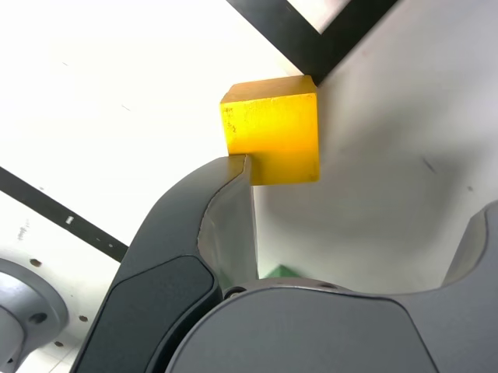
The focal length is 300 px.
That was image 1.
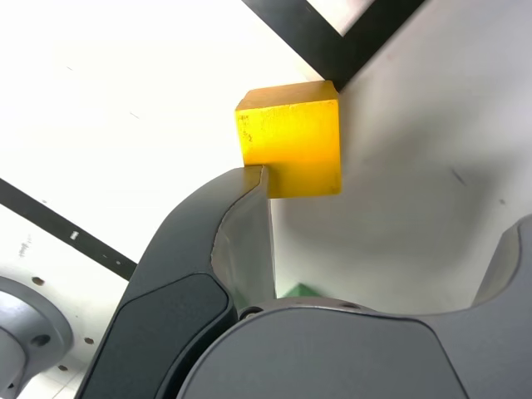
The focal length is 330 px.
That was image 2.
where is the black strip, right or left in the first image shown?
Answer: left
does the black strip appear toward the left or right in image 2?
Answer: left
